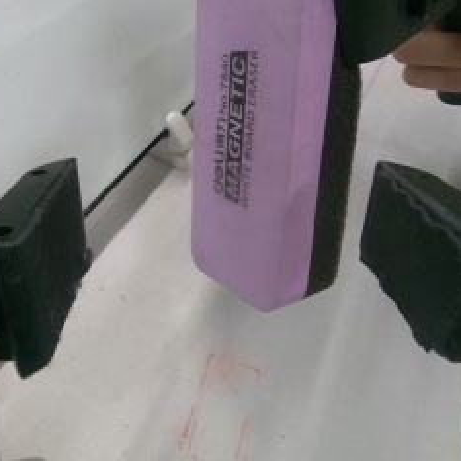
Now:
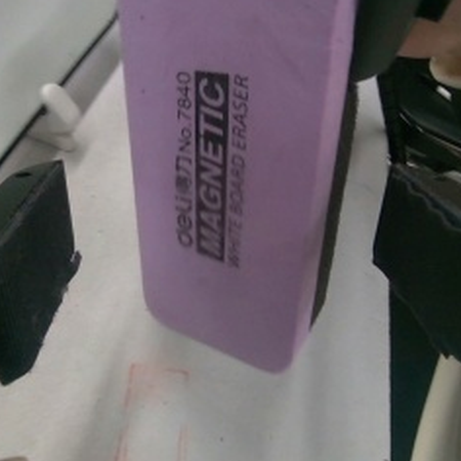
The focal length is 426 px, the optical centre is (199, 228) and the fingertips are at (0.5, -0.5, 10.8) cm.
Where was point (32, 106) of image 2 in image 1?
[158, 129]
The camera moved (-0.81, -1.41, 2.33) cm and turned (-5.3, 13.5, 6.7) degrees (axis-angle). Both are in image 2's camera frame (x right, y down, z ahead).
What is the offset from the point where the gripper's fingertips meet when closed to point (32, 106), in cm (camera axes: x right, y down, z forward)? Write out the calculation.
Same point in image 1: (158, 129)
Lens distortion: small, but the point shifts too little to triangulate reliably
Depth by eye ≈ 19.1 cm
Right of the camera = (x - centre x) * depth / focal length = (32 - 199) * 19.1 / 426 = -7.5 cm
Down from the camera = (y - centre y) * depth / focal length = (106 - 228) * 19.1 / 426 = -5.5 cm
From the fingertips = (right, down, depth) - fingertips = (-7.5, -5.5, 19.1) - (0.5, -0.5, 10.8) = (-8.0, -5.0, 8.3) cm
Would the fingertips close on that exact spot? no
